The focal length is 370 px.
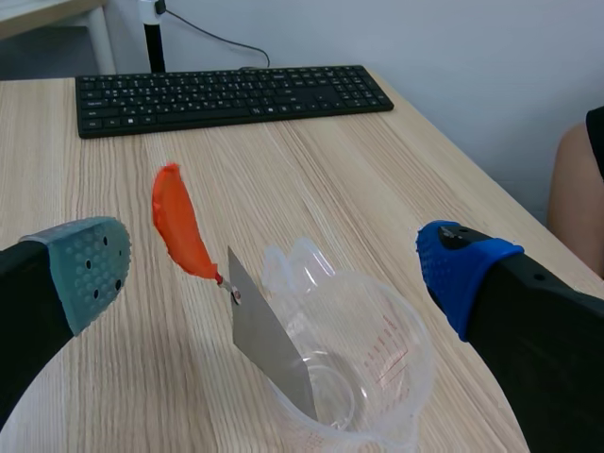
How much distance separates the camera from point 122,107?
0.436m

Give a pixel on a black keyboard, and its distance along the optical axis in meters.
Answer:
(226, 93), 0.486 meters

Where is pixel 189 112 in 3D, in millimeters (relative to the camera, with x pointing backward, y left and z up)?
(-449, 145, 137)

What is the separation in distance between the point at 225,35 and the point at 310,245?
604 millimetres

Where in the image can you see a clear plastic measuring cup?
[355,363]

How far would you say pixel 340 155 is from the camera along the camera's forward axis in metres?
0.454

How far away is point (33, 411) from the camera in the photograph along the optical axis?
0.746 ft

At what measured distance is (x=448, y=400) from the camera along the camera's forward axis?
0.877 ft

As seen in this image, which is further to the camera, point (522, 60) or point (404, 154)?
point (522, 60)

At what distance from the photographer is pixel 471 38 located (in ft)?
1.870

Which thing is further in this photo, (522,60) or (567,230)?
(522,60)

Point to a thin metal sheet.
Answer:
(268, 344)

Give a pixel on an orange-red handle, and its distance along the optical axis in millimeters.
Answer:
(182,224), 102 millimeters

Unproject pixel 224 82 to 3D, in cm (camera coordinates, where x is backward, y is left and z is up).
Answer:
(-50.3, 11.5, 19.4)

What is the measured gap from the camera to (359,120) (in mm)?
516

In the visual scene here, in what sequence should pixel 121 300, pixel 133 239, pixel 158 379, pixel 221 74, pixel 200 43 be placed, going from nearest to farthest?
1. pixel 158 379
2. pixel 121 300
3. pixel 133 239
4. pixel 221 74
5. pixel 200 43

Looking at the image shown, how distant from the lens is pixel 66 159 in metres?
0.382

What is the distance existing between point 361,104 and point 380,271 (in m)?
0.285

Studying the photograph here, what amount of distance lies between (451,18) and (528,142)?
25.3cm

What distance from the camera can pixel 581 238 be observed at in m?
0.507

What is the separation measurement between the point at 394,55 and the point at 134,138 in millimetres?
441
